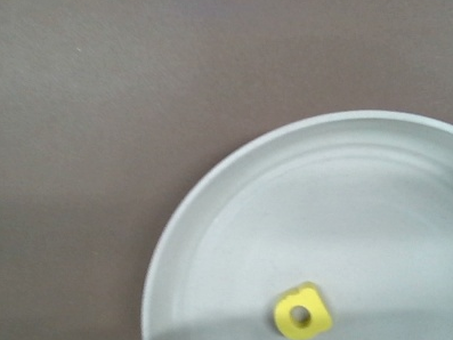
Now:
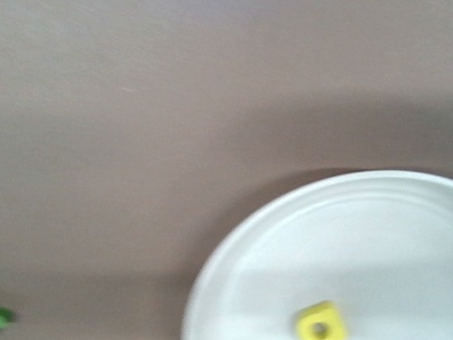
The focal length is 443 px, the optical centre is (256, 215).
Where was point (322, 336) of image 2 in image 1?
[304, 323]
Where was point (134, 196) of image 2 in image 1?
[86, 166]
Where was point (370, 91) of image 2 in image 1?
[340, 36]
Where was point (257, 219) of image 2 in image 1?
[217, 176]
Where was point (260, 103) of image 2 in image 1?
[220, 54]
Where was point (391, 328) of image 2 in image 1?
[385, 314]
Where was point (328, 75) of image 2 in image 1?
[292, 20]
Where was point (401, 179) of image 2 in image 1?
[379, 126]
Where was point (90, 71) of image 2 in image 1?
[37, 27]
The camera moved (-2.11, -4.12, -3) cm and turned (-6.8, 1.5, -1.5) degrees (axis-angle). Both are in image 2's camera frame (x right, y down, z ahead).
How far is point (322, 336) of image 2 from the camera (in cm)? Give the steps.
Match in image 1: (304, 323)
Lens distortion: small
Corrected for the turn = (304, 323) rotated by (6.8, -1.5, 1.5) degrees = (289, 269)
Shift in y = 269 - 336 = -67 px
Pixels from centre = 269 - 215 = 54 px
Depth = (focal length * move down - pixels from centre * move ahead) / shift = (443 * (-4.12) - 54 * (-3)) / (-67) = (-1825.16 - (-162)) / (-67) = -1663.16 / (-67) = 24.8 cm
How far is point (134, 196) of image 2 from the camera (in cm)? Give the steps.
Match in image 1: (86, 166)
Lens distortion: small
Corrected for the turn = (86, 166) rotated by (6.8, -1.5, 1.5) degrees = (71, 106)
Shift in y = 106 - 196 = -90 px
Pixels from centre = 106 - 215 = -109 px
Depth = (focal length * move down - pixels from centre * move ahead) / shift = (443 * (-4.12) - (-109) * (-3)) / (-90) = (-1825.16 - 327) / (-90) = -2152.16 / (-90) = 23.9 cm
